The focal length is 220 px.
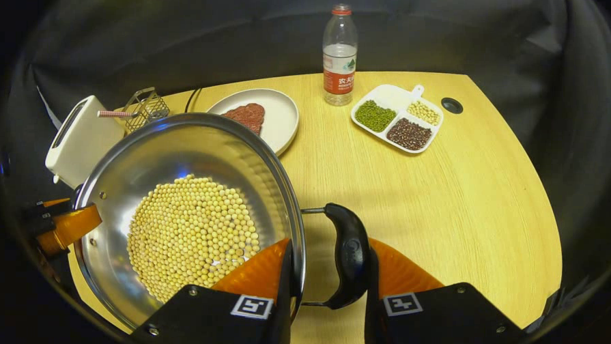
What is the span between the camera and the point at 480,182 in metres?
0.288

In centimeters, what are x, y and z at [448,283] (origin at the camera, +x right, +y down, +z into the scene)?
(18.7, 18.2, 21.6)

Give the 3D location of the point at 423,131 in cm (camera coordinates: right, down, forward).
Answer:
(21.1, -7.9, 34.4)

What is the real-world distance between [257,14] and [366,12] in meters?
0.238

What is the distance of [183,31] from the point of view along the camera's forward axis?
0.366 m

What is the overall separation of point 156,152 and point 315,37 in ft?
1.379

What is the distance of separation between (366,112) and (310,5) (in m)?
0.295

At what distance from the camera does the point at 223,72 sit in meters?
0.487

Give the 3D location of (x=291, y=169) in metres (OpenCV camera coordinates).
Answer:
(-0.022, -0.004, 0.354)

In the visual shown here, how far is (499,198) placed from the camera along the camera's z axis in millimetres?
264

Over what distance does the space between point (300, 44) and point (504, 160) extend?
53.1cm

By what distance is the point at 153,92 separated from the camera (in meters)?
0.374

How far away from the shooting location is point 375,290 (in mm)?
82

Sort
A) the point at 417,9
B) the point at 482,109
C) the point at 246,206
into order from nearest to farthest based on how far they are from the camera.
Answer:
the point at 246,206, the point at 417,9, the point at 482,109

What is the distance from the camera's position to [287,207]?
147 millimetres

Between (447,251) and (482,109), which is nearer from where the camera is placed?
(447,251)

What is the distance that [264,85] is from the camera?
49.0 cm

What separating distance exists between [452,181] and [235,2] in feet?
1.913

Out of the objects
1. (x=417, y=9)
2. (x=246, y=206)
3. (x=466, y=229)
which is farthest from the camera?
(x=417, y=9)

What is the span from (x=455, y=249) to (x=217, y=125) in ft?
1.139

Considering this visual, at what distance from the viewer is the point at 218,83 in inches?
20.41

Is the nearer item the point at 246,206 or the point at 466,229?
the point at 246,206

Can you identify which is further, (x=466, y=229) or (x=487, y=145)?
(x=487, y=145)
